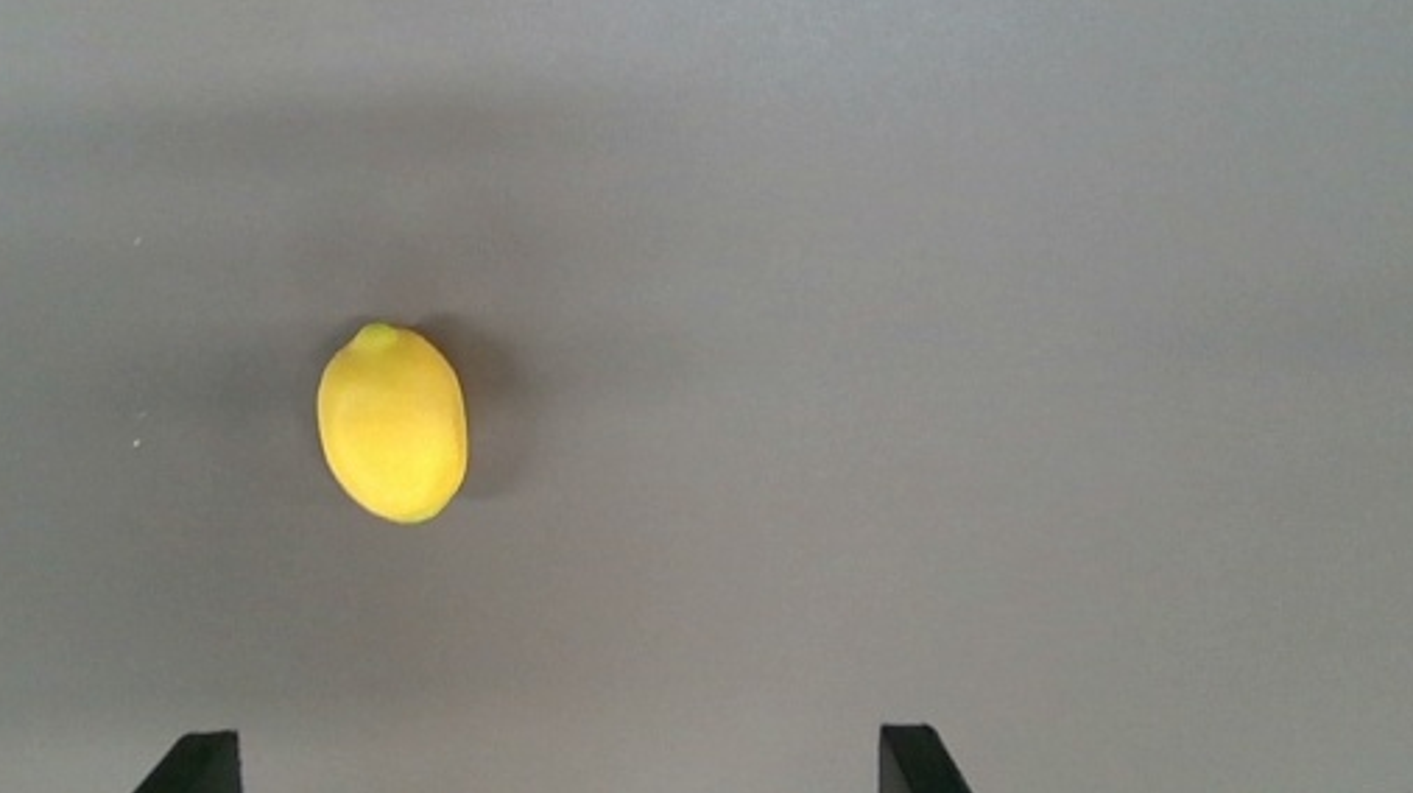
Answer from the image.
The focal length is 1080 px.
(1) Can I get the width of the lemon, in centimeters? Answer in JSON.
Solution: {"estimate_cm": 6.5}
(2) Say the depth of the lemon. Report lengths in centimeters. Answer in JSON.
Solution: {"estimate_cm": 45.4}
